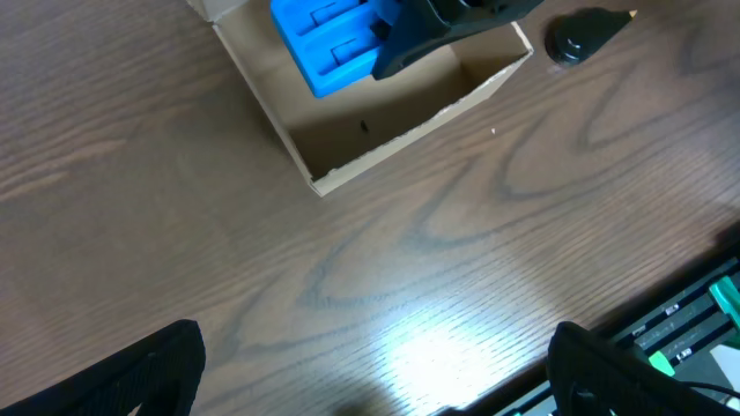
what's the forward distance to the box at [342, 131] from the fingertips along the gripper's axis 289 millimetres
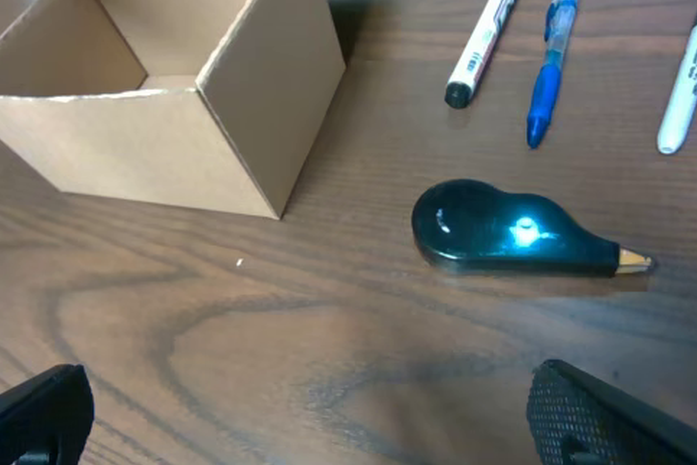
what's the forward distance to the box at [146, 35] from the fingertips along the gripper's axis 330 millimetres
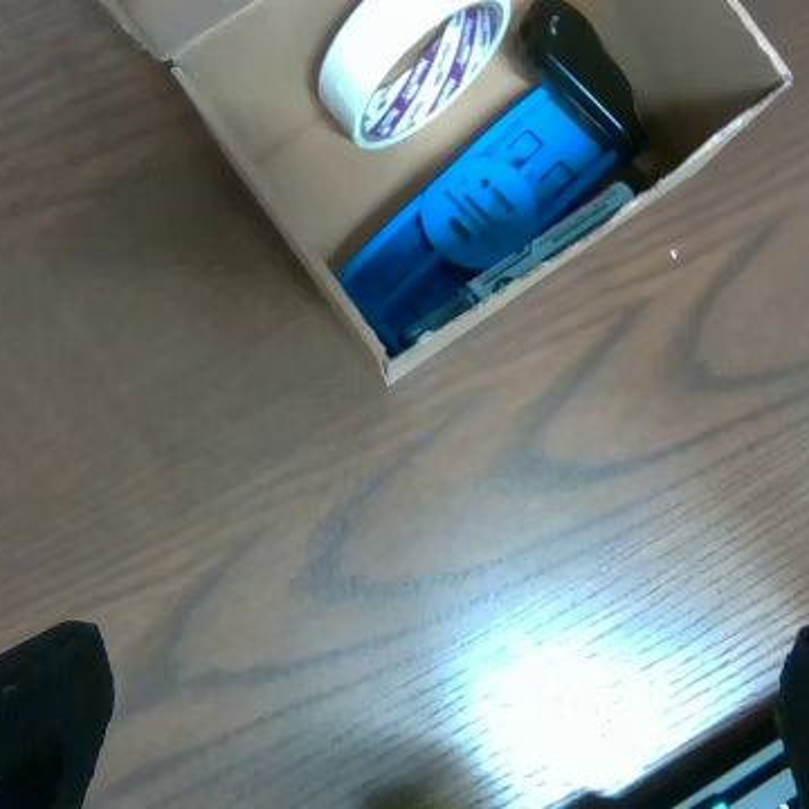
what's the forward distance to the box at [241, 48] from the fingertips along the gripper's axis 244 millimetres
